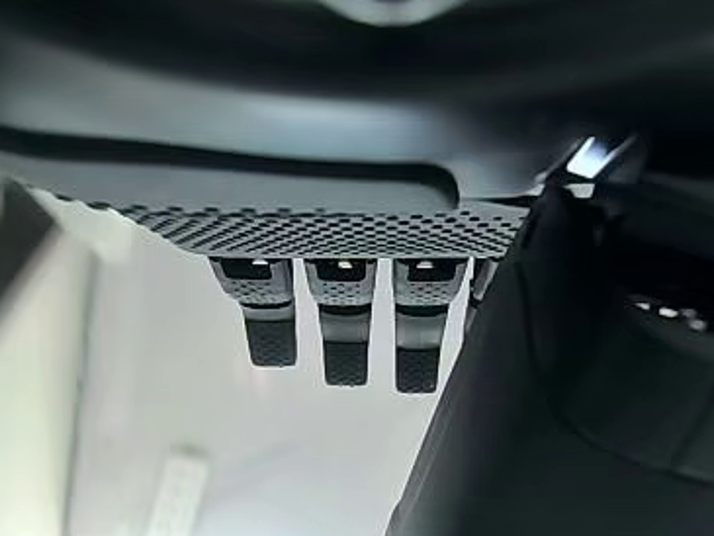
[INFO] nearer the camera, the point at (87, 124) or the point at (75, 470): The point at (87, 124)
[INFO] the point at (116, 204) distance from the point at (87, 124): 1.5 cm
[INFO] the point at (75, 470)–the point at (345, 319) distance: 88.6 cm
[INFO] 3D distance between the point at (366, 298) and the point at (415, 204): 9.7 cm
